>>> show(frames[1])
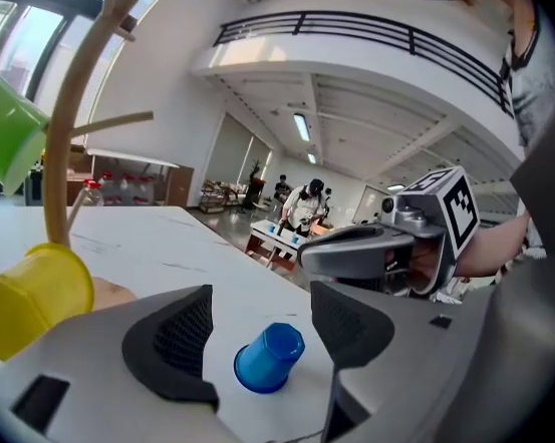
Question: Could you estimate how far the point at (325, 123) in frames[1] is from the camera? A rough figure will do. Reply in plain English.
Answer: 2.9 m, roughly.

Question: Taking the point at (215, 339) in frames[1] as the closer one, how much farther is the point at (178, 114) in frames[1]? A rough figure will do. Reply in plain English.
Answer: Just about 1.7 m.

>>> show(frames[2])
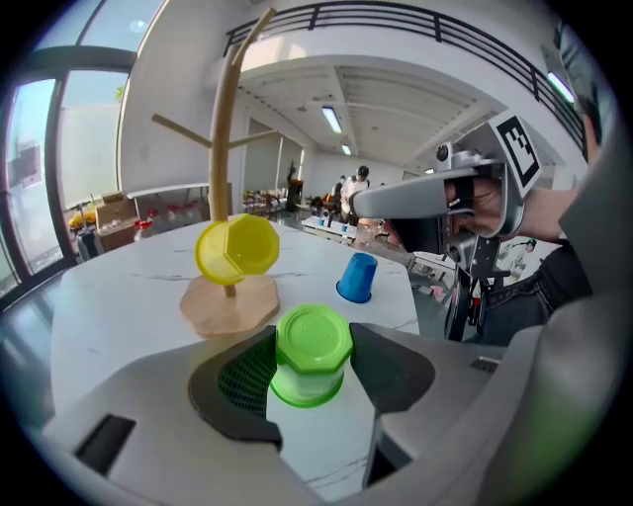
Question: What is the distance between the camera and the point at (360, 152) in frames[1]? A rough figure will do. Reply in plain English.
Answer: 3.6 m.

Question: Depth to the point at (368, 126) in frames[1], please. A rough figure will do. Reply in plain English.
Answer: About 2.1 m from the camera.

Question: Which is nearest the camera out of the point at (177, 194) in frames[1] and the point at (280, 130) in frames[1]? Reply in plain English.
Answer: Looks like the point at (177, 194) in frames[1].

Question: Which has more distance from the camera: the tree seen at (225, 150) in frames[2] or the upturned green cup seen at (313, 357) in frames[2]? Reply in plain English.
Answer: The tree, it's more distant.

